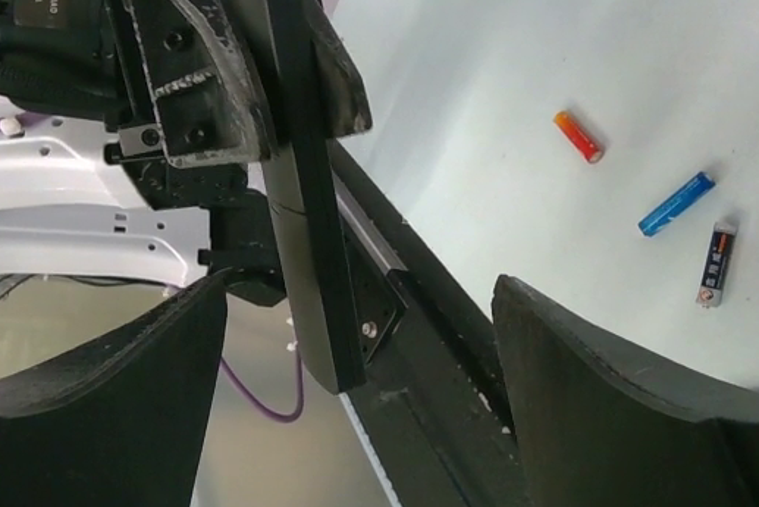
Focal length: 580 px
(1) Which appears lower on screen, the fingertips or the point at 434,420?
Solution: the point at 434,420
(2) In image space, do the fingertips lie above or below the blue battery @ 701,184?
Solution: below
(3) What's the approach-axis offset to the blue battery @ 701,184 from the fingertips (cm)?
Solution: 11.9 centimeters
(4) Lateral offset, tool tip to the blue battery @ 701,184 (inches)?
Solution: 6.9 inches right
